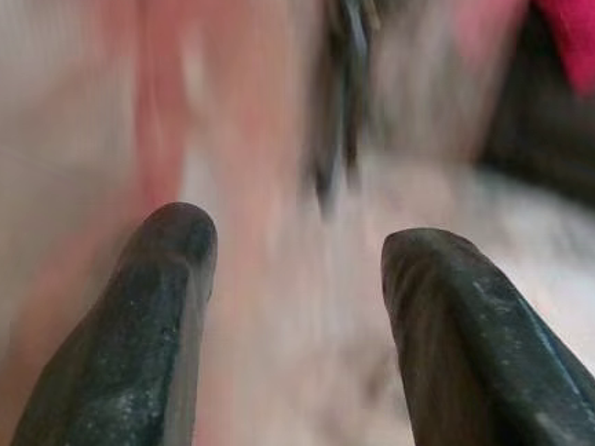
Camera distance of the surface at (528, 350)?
2.6 in.

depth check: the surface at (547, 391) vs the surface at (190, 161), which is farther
The surface at (190, 161).

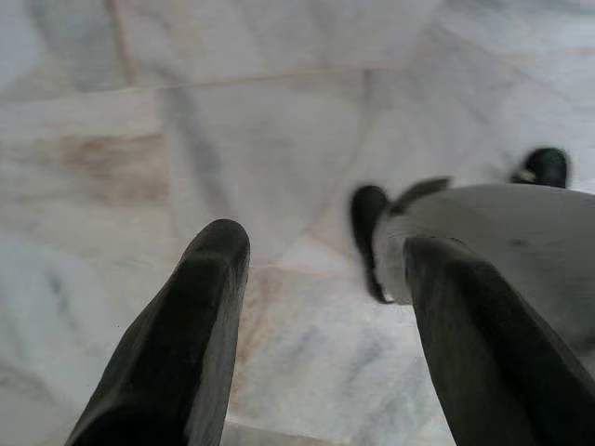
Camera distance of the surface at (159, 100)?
24.9 in.

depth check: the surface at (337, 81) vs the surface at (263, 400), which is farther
The surface at (263, 400).

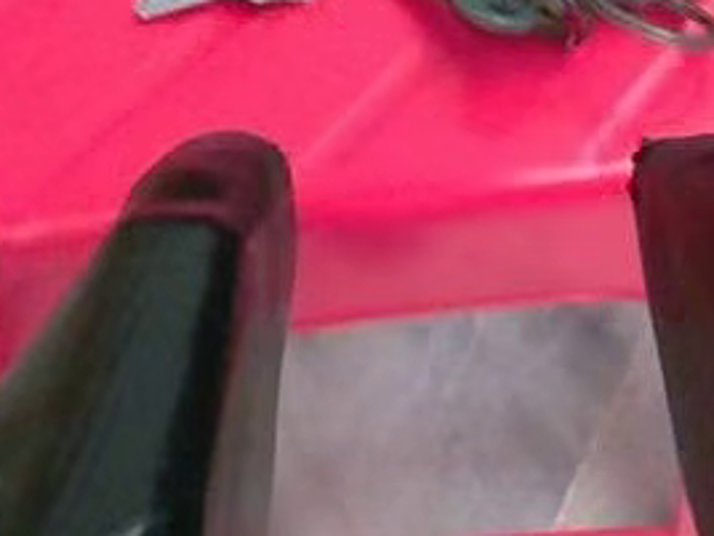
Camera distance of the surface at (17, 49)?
10.5 in.

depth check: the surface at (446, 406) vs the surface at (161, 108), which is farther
The surface at (446, 406).

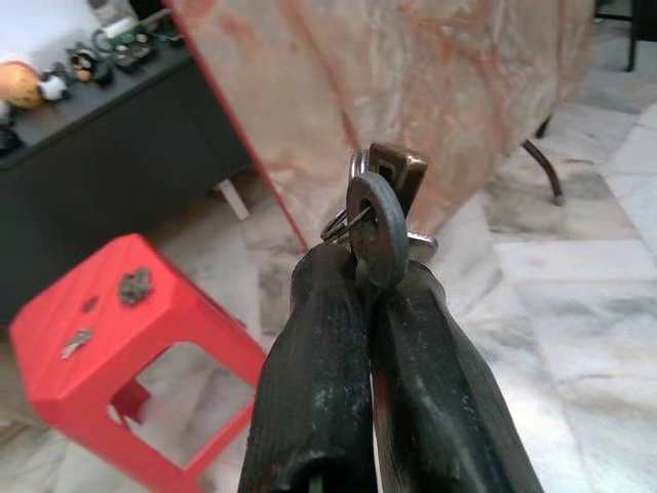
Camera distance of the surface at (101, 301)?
26.9 in.

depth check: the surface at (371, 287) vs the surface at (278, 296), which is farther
The surface at (278, 296).

